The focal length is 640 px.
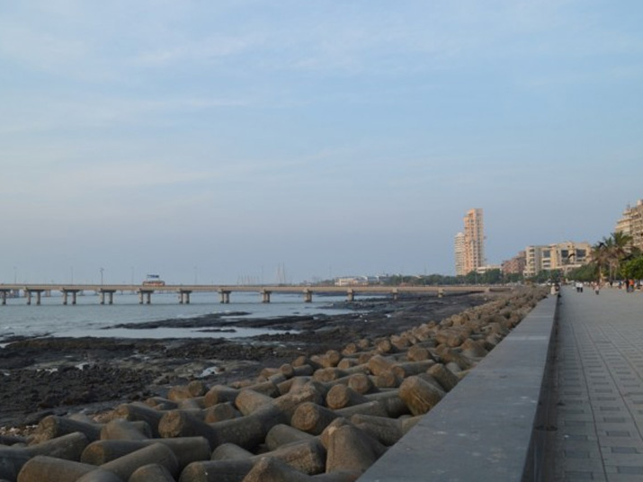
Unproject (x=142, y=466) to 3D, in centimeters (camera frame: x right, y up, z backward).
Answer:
(-104, -131, -374)

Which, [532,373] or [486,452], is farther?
[532,373]

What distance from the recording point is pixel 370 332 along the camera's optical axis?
113 feet

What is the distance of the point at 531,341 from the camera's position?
30.2ft

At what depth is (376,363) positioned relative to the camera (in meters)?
8.31

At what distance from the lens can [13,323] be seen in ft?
194

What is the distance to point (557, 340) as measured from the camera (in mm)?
13736

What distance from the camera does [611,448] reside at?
4.71 metres

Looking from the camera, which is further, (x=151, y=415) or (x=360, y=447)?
(x=151, y=415)

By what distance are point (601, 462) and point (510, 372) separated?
1.61m

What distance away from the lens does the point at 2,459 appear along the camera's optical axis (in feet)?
13.8

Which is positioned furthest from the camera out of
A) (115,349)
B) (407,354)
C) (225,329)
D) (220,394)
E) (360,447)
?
(225,329)

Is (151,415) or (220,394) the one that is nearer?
(151,415)

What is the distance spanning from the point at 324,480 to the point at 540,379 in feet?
9.03

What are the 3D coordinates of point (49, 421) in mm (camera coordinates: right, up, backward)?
(-2265, -1500, -5352)

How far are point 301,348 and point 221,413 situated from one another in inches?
769

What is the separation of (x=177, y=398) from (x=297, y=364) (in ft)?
7.37

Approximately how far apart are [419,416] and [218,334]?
111 ft

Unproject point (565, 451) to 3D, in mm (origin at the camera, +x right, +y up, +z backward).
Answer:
(1766, -1530, -4626)

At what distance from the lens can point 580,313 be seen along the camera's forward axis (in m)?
24.6

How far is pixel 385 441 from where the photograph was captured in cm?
458

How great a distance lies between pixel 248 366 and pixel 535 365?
539 inches

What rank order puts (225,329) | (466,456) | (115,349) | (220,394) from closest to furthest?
(466,456) → (220,394) → (115,349) → (225,329)
